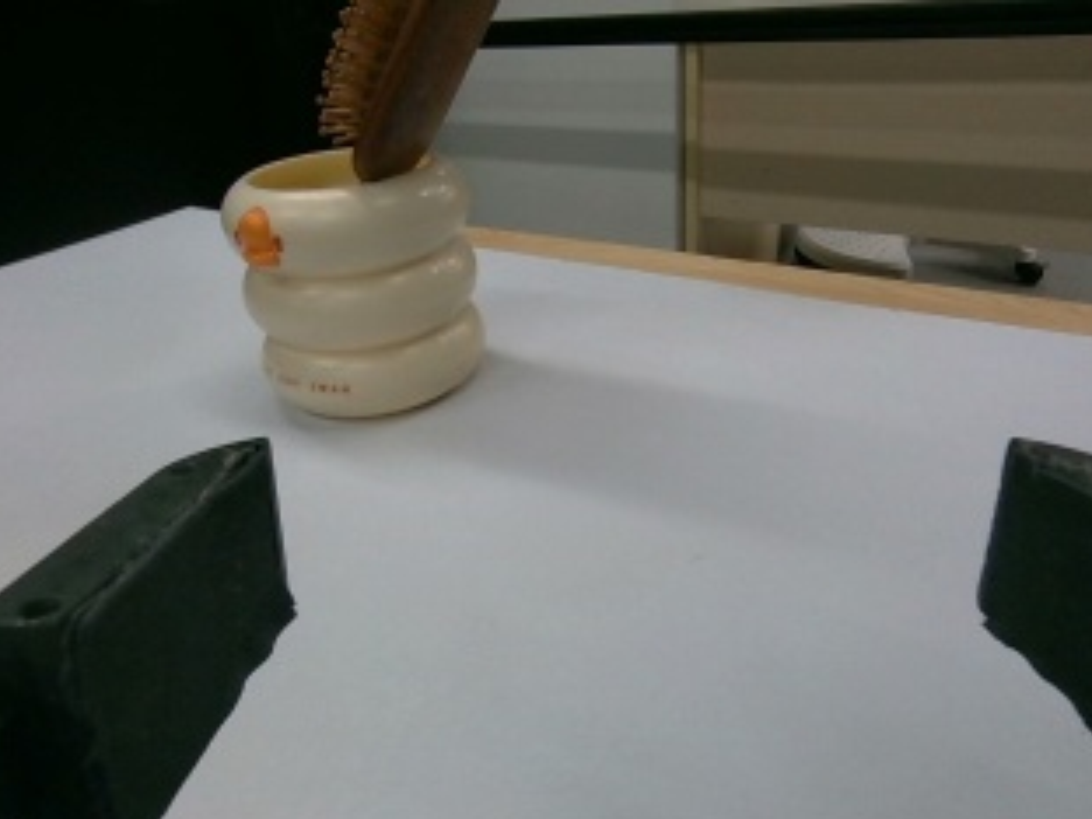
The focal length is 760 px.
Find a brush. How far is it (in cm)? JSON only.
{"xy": [407, 43], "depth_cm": 25.5}
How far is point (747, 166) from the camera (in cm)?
144.6
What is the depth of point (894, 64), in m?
1.230
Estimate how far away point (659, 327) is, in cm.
39.4
